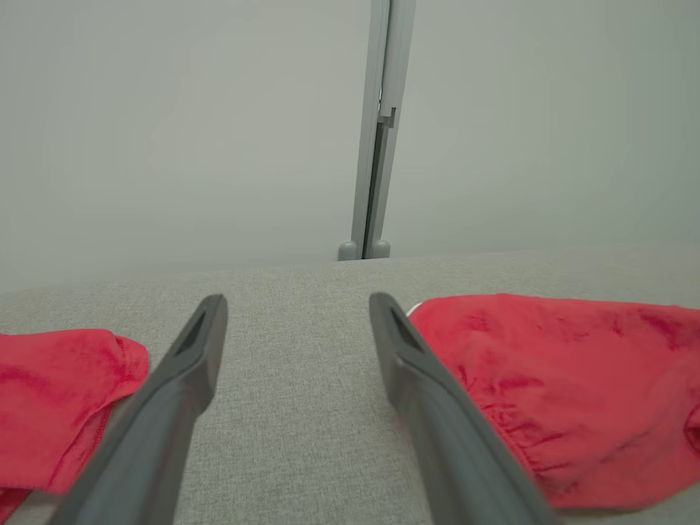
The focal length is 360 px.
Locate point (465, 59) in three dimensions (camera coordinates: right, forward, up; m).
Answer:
(0.200, 0.657, 0.354)

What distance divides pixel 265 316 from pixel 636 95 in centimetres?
87.8

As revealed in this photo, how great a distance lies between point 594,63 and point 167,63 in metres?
0.763

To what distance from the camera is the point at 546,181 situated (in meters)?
0.822

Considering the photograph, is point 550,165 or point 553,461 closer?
point 553,461

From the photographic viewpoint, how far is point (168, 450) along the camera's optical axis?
0.058m

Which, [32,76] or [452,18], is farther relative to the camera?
[452,18]

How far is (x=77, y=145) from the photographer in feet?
1.810

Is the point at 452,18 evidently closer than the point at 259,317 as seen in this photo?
No

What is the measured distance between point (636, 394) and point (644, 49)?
806mm

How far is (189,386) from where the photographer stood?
2.75 inches

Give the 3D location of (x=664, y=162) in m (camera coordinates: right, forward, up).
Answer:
(0.706, 0.870, 0.225)

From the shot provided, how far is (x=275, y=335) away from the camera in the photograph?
29.3cm

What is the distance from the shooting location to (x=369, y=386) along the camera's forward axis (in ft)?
0.817

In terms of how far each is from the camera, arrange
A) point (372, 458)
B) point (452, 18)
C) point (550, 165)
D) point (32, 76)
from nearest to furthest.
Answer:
point (372, 458), point (32, 76), point (452, 18), point (550, 165)

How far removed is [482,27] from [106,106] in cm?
63.8

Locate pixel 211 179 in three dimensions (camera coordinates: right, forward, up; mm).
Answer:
(-252, 638, 154)

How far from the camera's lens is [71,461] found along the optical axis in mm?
160

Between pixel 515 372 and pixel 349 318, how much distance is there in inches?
6.05

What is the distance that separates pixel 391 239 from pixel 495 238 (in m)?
0.251

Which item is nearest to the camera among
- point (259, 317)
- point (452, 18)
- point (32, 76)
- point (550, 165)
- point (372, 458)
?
point (372, 458)

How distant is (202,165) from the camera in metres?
0.624

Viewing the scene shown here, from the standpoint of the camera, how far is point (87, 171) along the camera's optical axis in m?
0.573
